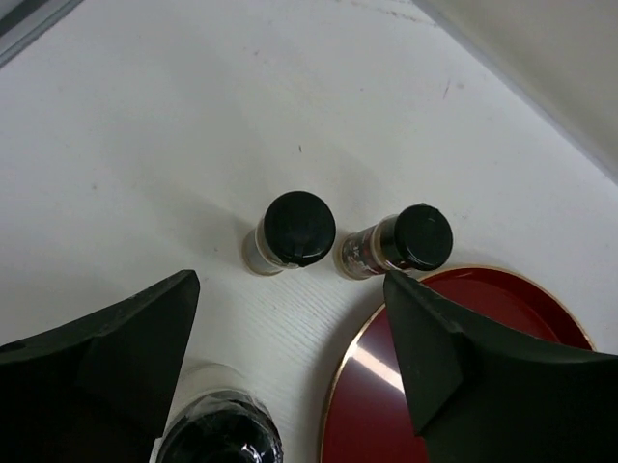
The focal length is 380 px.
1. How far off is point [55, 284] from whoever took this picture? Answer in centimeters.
25.6 cm
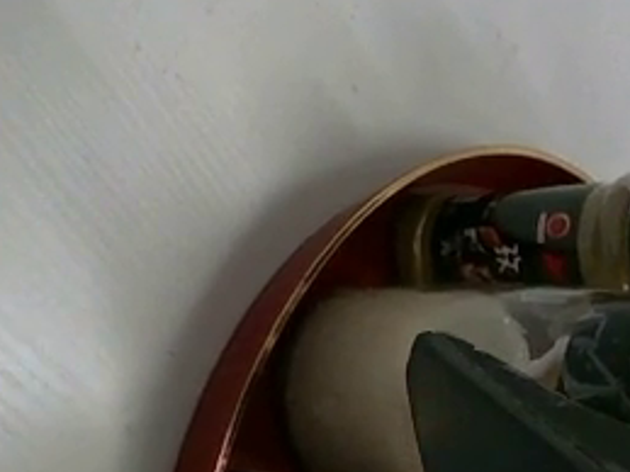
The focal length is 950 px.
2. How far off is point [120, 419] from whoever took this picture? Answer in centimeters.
24.5 cm
